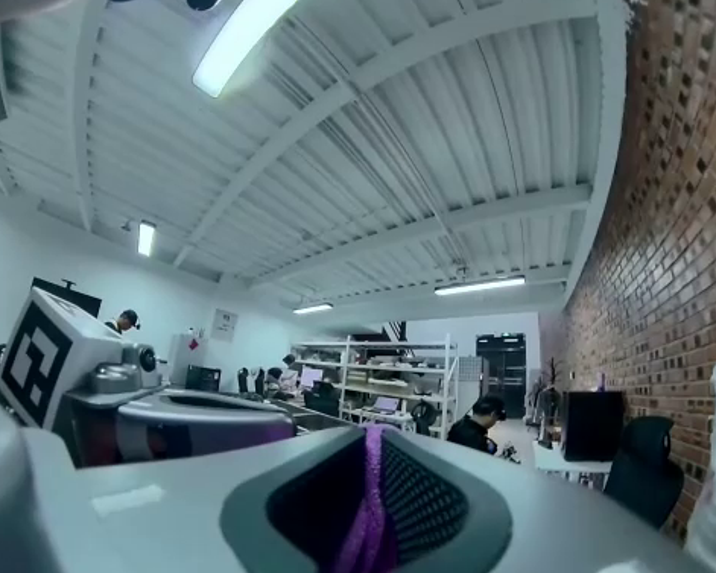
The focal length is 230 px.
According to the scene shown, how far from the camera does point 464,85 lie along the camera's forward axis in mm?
1311

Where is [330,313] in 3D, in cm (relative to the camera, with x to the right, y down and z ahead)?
(-59.8, 58.7, 499.7)

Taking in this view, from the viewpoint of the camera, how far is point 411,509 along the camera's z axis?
0.065m

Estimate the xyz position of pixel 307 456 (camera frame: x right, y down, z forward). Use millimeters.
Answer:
(-19, 61, 71)

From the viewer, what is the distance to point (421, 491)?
6.3 centimetres

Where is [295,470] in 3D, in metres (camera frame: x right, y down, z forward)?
(-0.022, 0.059, 0.063)

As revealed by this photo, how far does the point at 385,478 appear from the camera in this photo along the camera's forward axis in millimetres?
93

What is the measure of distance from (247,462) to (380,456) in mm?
64

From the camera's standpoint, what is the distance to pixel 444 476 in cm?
5.6

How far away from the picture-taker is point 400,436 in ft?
0.301

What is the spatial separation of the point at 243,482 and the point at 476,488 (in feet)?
0.220

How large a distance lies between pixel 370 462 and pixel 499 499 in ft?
0.222

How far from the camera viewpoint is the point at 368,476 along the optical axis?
0.308 ft

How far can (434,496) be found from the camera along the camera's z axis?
57 millimetres

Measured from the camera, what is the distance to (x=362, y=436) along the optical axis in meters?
0.096
